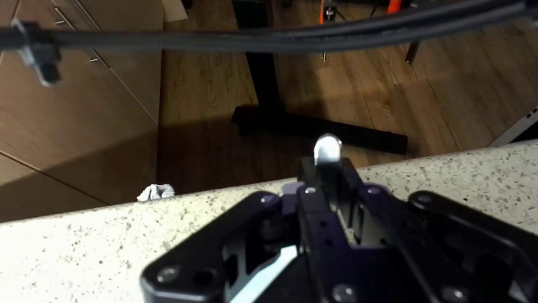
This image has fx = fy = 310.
gripper aperture needed for the shiny metal spoon? (in centimeters) Answer: 1.4cm
Along the viewing direction, how far away is the shiny metal spoon? (in centimeters) Answer: 15.7cm
